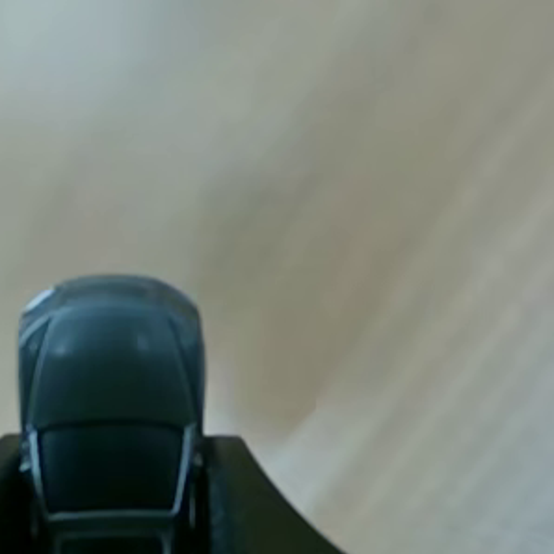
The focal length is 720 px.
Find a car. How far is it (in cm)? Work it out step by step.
Position in the image: (112, 348)
Opposite edges: (32, 488), (196, 488)
Apparent size = 196 - 32 = 164 px
Real size ≈ 2.3 cm
Depth = focal length · real size / apparent size = 720 · 2.3 / 164 = 10.1 cm
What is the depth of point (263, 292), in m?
0.176
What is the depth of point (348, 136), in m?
0.168
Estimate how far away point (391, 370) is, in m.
0.171
